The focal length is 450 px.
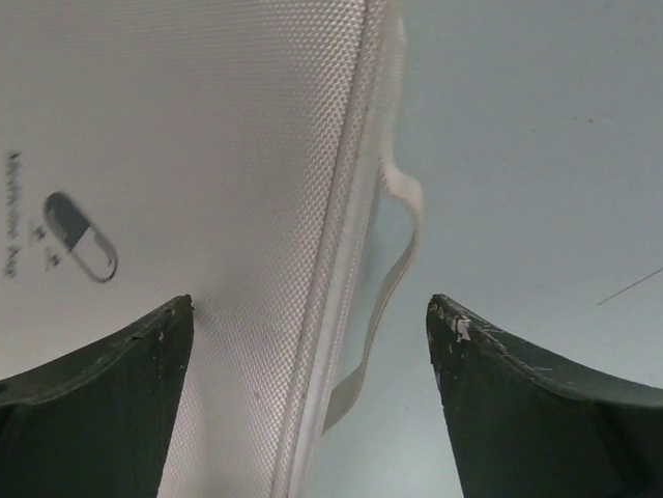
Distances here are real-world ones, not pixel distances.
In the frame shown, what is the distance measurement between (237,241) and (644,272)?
0.166 metres

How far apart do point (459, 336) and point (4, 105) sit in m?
0.174

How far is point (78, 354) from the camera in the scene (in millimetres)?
93

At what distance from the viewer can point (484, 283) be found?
0.674ft

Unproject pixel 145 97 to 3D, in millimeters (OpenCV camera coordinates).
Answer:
(-58, -47, 136)

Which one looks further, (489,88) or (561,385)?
(489,88)

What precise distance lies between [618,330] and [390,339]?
9.9cm

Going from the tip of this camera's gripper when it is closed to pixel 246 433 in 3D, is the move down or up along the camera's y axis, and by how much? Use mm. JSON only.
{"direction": "down", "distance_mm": 40}

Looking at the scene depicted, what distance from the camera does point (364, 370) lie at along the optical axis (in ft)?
0.765

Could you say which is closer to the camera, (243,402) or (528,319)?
(243,402)

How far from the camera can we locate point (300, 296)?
0.128m

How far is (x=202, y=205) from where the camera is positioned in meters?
0.134

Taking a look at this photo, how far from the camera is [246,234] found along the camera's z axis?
0.430ft

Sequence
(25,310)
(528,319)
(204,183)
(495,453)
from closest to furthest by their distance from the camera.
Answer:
(495,453), (204,183), (25,310), (528,319)

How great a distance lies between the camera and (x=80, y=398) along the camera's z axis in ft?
0.248

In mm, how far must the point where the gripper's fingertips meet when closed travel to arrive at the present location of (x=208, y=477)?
69

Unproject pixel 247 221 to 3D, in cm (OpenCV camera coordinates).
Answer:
(-2.5, -0.8, 13.0)

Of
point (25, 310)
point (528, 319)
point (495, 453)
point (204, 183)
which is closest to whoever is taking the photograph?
point (495, 453)

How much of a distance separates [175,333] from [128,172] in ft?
0.182

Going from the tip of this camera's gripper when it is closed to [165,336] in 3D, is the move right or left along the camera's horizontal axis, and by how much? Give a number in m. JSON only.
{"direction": "left", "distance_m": 0.037}

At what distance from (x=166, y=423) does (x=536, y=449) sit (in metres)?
0.092

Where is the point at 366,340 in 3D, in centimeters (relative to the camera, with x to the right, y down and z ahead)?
(1.7, 4.7, 22.9)

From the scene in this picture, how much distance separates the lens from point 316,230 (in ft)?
0.408

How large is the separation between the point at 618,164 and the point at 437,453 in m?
0.159

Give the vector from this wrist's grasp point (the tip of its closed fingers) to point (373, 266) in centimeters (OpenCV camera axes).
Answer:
(2.8, -1.1, 7.0)

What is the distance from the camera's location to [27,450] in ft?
0.202

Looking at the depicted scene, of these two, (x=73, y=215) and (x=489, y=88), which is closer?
(x=73, y=215)
